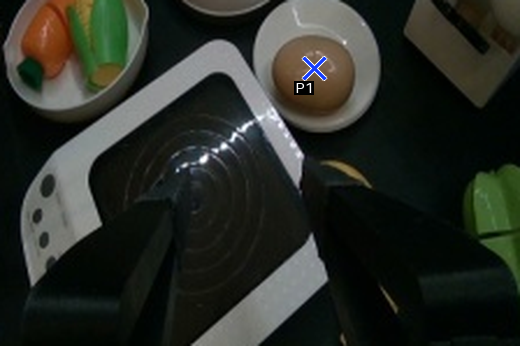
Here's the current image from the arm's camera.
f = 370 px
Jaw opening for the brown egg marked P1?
52 millimeters

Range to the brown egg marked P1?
233 millimeters

